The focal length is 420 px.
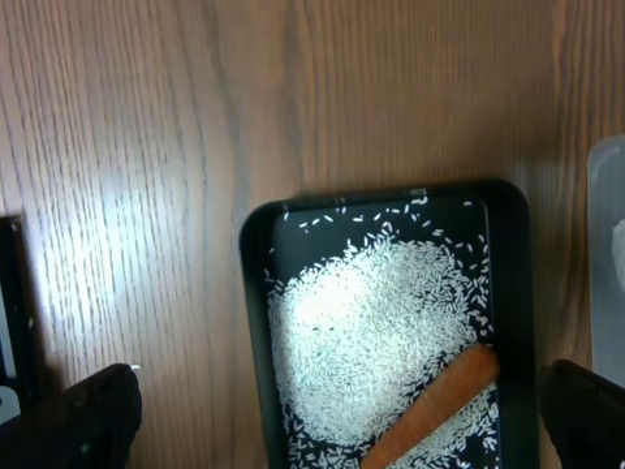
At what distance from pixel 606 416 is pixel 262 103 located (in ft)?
0.87

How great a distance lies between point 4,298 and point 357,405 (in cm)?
24.8

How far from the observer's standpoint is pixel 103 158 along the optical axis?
290 mm

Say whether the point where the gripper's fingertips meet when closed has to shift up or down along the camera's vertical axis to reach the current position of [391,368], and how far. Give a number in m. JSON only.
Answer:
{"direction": "down", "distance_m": 0.066}

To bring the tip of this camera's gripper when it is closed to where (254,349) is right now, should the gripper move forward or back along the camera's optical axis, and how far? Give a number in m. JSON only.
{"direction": "forward", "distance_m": 0.207}

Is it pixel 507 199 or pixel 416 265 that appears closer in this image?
pixel 507 199

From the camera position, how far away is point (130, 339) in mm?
305

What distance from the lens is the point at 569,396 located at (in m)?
0.08

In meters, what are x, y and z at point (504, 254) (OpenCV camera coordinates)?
(0.140, 0.015, 0.299)

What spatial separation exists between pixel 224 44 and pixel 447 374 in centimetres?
27.7

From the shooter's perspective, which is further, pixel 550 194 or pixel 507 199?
pixel 550 194

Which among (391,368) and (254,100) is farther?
(391,368)

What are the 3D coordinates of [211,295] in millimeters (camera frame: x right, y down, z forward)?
(-71, 43, 304)

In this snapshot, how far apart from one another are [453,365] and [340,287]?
0.331 ft

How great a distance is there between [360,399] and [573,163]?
23.9 centimetres

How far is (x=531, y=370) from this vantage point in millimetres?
287

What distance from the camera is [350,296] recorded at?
306 millimetres

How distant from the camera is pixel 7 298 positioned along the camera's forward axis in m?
0.28

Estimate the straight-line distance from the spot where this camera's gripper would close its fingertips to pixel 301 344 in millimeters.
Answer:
219

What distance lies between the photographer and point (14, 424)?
0.221 ft

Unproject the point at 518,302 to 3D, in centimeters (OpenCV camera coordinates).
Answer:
(14.8, 4.9, 29.3)

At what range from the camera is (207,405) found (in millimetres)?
313

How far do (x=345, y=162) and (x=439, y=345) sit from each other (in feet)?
0.50

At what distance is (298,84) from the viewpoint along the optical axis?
290 millimetres

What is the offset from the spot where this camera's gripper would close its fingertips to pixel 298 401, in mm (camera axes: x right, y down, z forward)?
(-14, 90, 218)
